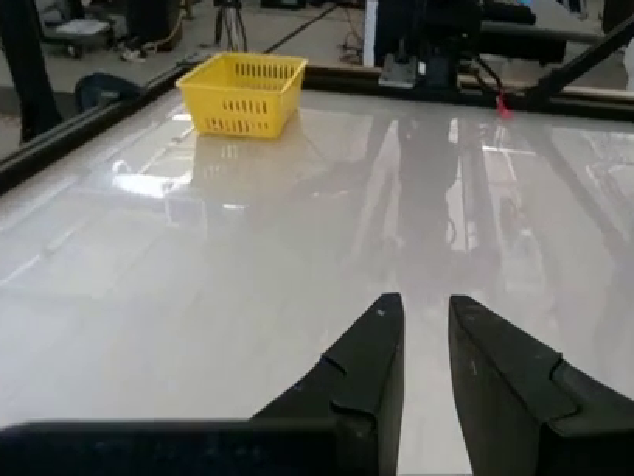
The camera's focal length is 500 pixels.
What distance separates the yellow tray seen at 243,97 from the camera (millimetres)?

535 mm

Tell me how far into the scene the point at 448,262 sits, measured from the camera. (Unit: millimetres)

351 mm

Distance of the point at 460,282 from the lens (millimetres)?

331 mm

